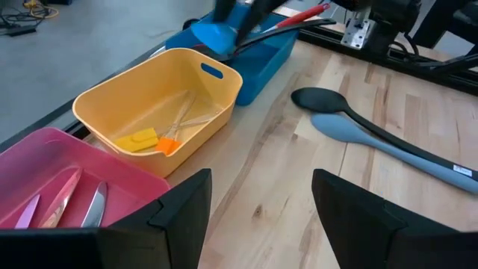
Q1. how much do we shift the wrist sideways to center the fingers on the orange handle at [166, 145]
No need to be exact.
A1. 119 mm to the left

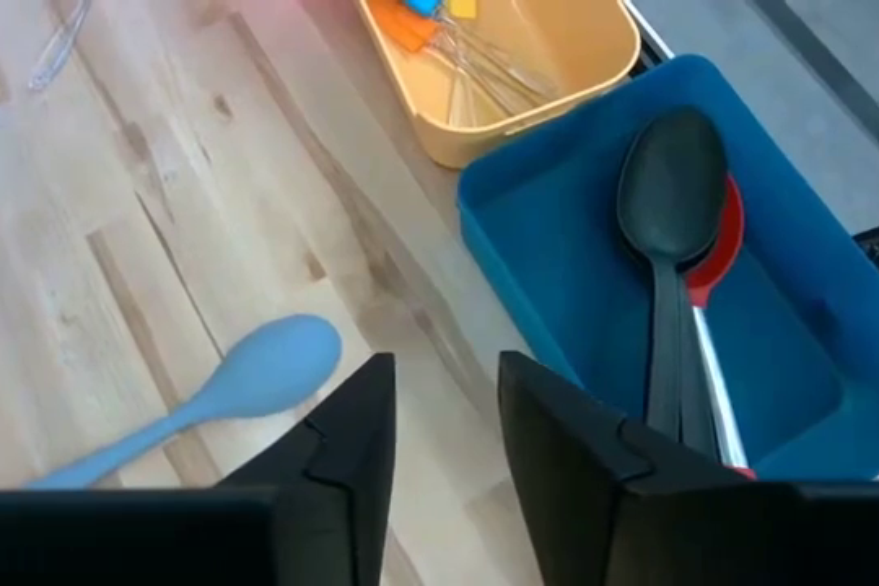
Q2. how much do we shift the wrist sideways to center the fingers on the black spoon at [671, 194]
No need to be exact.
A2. 157 mm to the right

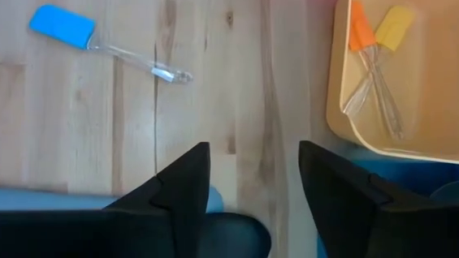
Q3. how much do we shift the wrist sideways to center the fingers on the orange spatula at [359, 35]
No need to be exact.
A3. 138 mm to the right

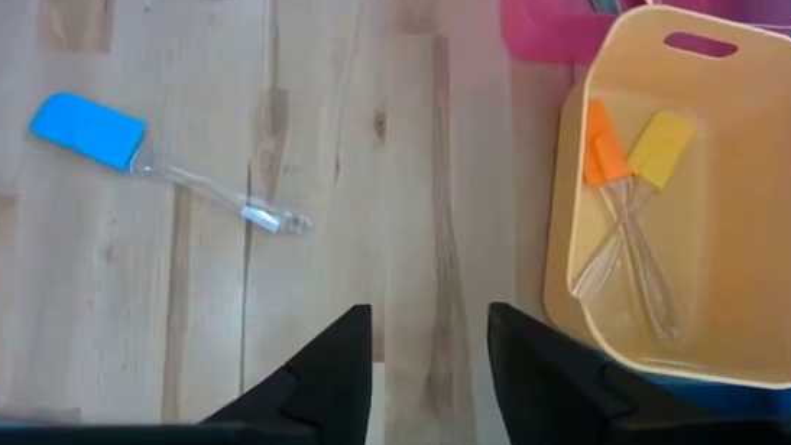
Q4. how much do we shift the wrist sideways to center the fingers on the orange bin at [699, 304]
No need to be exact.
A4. 201 mm to the right

